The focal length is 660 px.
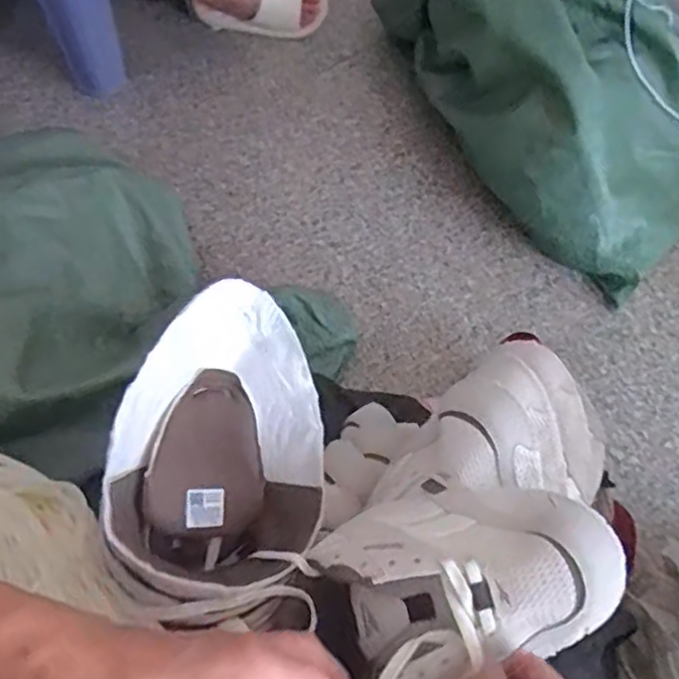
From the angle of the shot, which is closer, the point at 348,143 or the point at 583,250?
the point at 583,250

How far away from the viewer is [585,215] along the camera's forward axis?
3.275 ft

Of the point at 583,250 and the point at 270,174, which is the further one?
the point at 270,174

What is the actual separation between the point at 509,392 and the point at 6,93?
1220 mm

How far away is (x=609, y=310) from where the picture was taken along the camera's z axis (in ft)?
3.460

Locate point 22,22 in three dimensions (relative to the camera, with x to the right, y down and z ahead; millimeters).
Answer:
(-622, -622, 1276)

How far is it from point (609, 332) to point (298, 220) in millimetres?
539

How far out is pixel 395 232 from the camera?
3.684 feet

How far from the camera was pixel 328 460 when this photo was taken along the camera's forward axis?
550mm

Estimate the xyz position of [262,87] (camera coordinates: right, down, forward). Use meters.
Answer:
(-0.149, -0.489, 1.264)

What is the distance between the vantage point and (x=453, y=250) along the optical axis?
1.103m

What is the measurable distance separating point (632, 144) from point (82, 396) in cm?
85.4

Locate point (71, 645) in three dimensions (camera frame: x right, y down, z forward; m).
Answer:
(-0.122, 0.139, 0.301)

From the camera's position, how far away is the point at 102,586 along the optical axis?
1.449ft

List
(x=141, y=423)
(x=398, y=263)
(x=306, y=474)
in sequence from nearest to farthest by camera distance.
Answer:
(x=141, y=423) < (x=306, y=474) < (x=398, y=263)

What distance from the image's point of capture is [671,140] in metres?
1.029

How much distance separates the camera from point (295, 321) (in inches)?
36.81

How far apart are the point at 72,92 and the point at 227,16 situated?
34.6 centimetres

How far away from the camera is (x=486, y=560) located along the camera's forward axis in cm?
40.7

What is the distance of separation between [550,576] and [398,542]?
0.308 feet

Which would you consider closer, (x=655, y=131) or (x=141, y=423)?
(x=141, y=423)

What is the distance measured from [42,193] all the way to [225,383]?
0.503 meters

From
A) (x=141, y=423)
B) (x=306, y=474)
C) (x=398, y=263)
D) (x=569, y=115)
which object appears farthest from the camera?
(x=398, y=263)
